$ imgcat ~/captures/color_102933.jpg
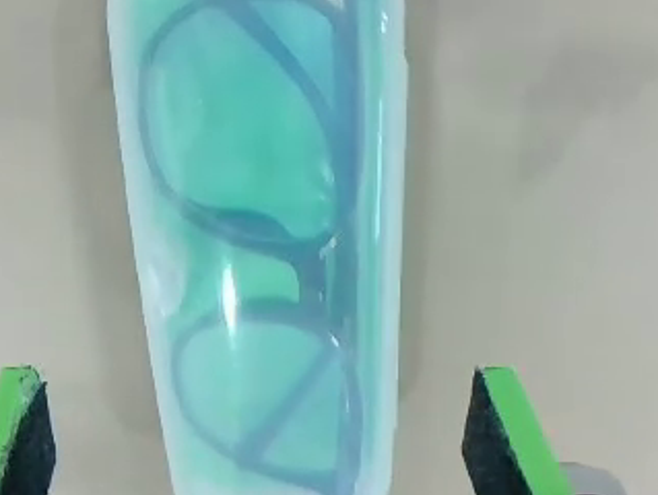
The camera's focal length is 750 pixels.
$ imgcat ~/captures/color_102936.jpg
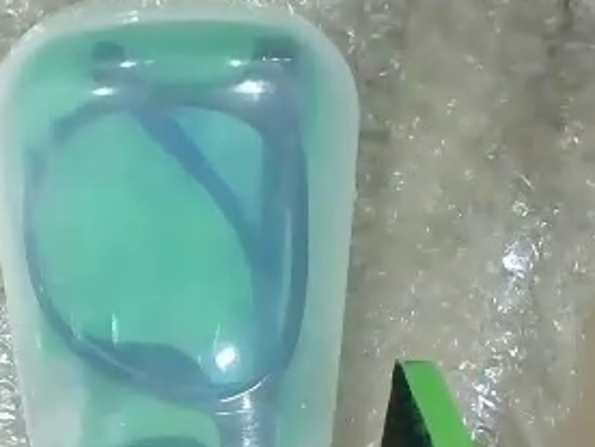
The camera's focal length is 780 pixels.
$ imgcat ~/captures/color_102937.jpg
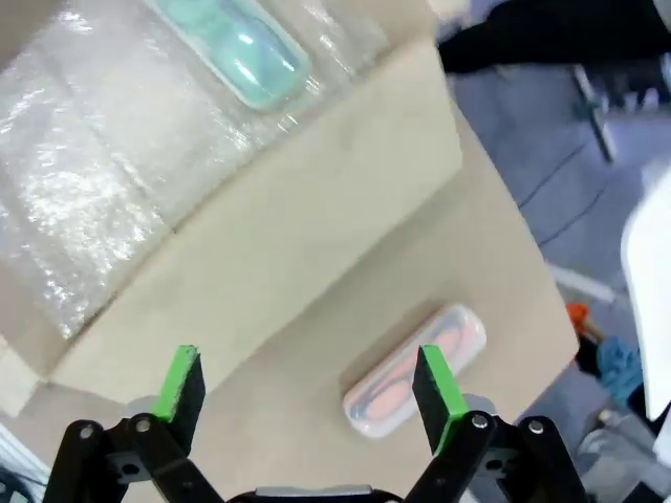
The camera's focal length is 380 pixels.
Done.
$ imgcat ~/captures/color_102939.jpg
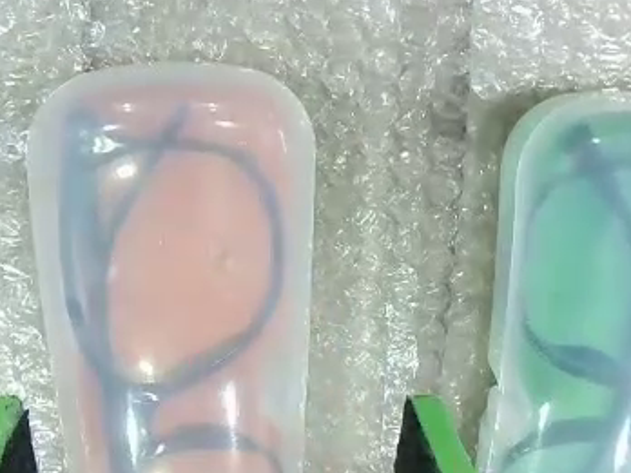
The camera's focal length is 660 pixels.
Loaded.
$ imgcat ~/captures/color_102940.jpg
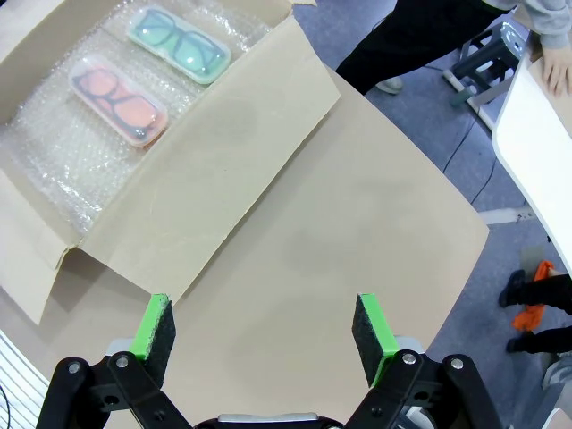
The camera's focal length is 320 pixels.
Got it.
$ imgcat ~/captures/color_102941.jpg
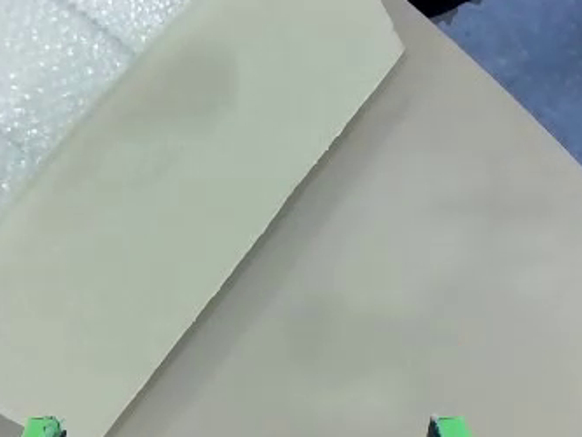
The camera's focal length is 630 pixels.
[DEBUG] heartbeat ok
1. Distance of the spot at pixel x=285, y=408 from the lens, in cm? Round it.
Maybe 39 cm.
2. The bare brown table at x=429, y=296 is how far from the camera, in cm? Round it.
Somewhere near 42 cm.
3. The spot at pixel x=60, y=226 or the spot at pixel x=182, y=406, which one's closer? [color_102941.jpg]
Pretty sure it's the spot at pixel x=60, y=226.
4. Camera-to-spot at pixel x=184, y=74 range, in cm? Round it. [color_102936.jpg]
It's 12 cm away.
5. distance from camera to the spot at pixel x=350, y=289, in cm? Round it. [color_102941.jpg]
About 41 cm.
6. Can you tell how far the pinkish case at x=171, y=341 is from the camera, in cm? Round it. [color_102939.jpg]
17 cm or so.
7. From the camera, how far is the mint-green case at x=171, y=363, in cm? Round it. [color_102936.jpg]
Looks like 14 cm.
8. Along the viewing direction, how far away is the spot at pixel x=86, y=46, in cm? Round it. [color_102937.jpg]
It's about 23 cm away.
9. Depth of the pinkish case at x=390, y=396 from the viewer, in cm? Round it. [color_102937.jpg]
That's 38 cm.
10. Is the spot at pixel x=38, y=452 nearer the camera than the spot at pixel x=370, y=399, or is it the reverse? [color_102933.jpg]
The spot at pixel x=38, y=452 is nearer the lens.
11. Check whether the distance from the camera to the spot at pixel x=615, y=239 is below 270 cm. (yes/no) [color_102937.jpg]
Yes
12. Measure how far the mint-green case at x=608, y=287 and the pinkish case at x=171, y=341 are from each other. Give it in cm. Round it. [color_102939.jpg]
It's about 11 cm.
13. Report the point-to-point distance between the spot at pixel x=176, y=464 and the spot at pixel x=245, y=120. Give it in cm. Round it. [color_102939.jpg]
About 10 cm apart.
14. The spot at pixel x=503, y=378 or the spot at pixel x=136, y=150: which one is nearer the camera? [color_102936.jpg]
the spot at pixel x=136, y=150
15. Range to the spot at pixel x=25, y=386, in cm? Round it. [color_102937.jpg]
Looks like 20 cm.
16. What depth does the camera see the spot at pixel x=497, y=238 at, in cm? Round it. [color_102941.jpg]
I'd say 44 cm.
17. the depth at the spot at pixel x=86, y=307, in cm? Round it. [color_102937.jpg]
Roughly 27 cm.
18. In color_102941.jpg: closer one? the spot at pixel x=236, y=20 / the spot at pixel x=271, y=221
The spot at pixel x=236, y=20 is nearer.
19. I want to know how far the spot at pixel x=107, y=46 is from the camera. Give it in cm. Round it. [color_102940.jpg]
It's roughly 37 cm from the lens.
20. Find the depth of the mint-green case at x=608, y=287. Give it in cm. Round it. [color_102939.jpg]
15 cm from the camera.
